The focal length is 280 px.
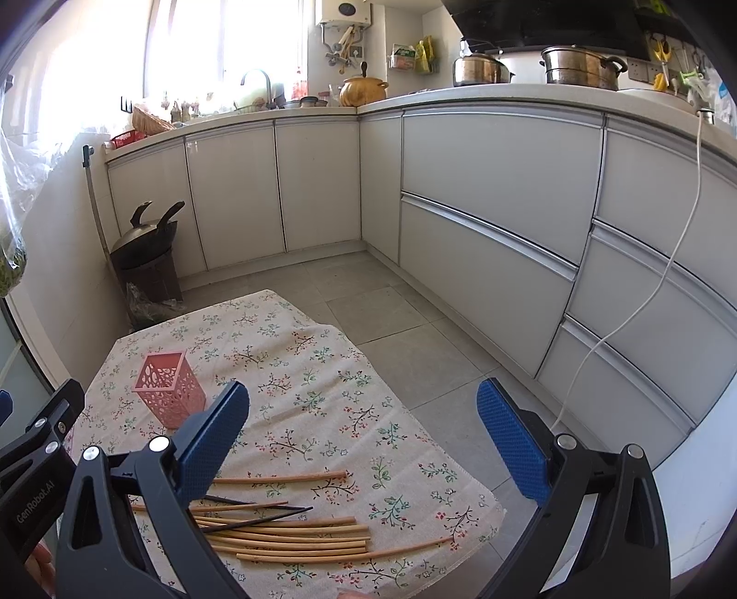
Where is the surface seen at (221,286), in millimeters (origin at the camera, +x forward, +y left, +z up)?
(1228, 673, 88)

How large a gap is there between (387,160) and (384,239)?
35.3 cm

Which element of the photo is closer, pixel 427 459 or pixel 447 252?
pixel 427 459

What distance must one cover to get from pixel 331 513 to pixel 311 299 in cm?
93.2

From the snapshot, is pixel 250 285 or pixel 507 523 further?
pixel 250 285

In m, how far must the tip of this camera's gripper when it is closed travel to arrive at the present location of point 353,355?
0.359

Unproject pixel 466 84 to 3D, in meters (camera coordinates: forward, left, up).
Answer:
(0.740, -0.369, 0.793)

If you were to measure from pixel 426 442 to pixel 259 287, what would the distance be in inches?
42.06

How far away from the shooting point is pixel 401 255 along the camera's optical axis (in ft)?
3.737

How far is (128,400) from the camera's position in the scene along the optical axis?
1.177 ft

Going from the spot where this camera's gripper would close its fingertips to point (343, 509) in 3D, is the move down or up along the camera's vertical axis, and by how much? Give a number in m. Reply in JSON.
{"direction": "down", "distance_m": 0.196}

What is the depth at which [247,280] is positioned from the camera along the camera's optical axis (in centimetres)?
127.5

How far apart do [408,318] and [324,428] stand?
2.294 feet

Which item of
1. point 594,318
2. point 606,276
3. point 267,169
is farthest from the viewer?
point 267,169

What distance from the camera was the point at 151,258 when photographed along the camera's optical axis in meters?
0.819

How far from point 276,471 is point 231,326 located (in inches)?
13.16

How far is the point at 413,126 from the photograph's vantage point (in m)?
0.807

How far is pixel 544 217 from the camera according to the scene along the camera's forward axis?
498 mm

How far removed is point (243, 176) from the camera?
1.054m

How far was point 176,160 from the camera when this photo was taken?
87.8 centimetres

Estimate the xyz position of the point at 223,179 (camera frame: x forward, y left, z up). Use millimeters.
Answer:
(1022, 600, 533)

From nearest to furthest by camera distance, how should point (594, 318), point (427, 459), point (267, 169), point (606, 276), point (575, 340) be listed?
point (427, 459) → point (606, 276) → point (594, 318) → point (575, 340) → point (267, 169)

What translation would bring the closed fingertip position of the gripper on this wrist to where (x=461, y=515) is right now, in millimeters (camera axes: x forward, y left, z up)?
(113, -110, -203)

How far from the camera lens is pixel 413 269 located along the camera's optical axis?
108.4 cm

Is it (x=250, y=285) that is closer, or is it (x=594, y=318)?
(x=594, y=318)

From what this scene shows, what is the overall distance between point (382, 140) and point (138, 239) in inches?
38.97

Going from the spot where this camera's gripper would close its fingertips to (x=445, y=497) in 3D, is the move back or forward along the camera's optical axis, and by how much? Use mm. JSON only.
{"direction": "forward", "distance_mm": 136}
